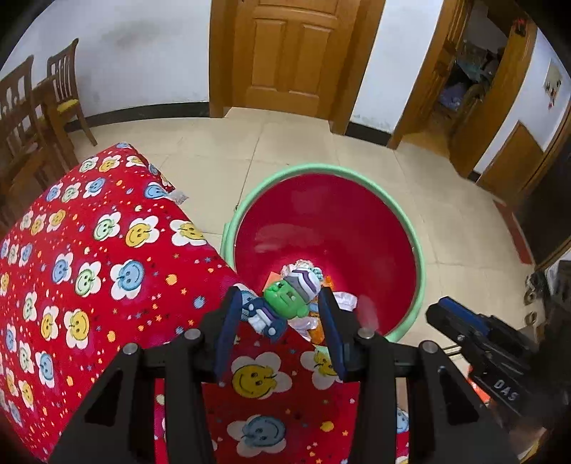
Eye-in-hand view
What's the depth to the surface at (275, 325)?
Approximately 11.2 centimeters.
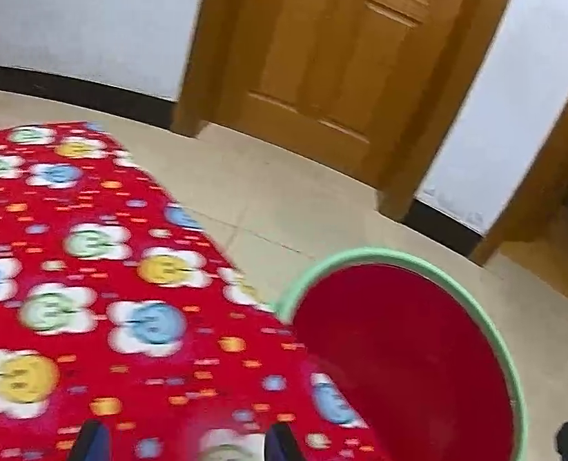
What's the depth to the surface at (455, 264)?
Approximately 161.8 centimeters.
